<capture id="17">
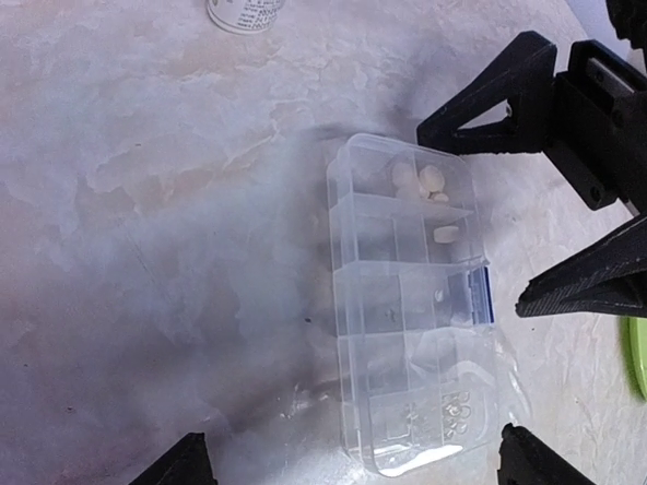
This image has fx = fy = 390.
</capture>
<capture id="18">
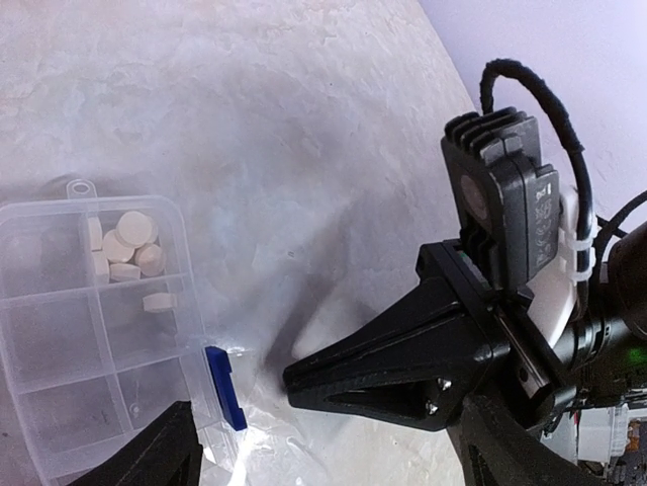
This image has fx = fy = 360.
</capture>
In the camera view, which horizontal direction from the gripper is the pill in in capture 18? left
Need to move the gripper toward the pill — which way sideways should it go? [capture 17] right
